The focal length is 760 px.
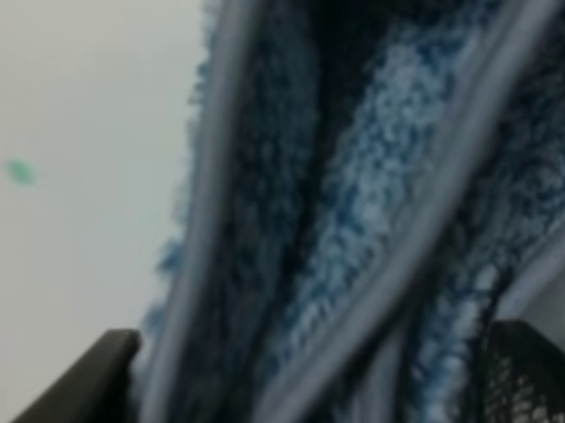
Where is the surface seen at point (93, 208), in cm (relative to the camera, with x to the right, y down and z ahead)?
(-5.5, -0.1, 22.4)

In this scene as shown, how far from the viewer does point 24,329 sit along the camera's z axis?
0.241 m

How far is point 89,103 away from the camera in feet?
0.710

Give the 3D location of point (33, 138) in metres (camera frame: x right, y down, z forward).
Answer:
(-0.073, -0.021, 0.224)

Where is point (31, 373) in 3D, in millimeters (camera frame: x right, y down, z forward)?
(-78, 51, 244)

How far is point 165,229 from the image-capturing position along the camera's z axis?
0.219 metres

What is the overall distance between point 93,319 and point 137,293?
0.057 feet

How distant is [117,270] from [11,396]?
5.9 centimetres

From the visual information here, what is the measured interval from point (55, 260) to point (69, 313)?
17 mm

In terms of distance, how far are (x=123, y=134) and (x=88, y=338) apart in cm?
6.4

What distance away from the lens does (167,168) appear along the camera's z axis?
0.215m

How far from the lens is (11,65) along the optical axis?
0.220m

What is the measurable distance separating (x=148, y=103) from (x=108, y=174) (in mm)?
25

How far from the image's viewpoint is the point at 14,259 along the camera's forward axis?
0.774 ft

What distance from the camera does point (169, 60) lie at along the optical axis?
0.681ft

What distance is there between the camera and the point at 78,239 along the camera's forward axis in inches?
8.98

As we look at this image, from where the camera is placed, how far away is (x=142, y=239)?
0.223m

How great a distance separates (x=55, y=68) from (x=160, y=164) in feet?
0.133
